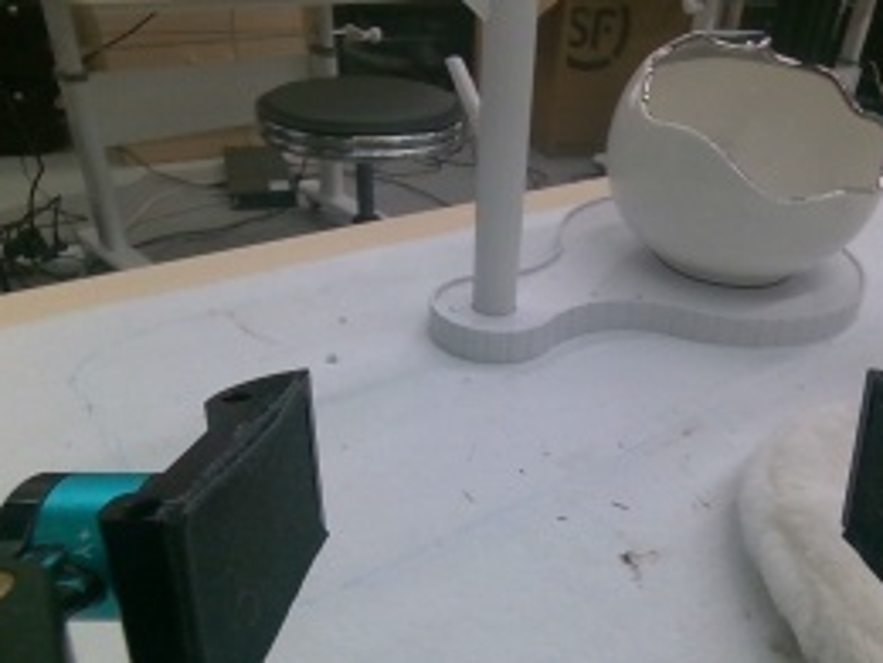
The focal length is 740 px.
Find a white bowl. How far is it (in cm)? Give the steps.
Location: (786, 202)
Edge pixels: (621, 97), (856, 228)
Apparent size = √((856 - 621)² + (228 - 97)²) = 269 px
True size ≈ 12.4 cm
Depth = focal length · true size / apparent size = 740 · 12.4 / 269 = 34.1 cm
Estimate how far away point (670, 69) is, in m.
0.365
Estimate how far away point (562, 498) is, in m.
0.256
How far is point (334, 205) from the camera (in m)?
2.033
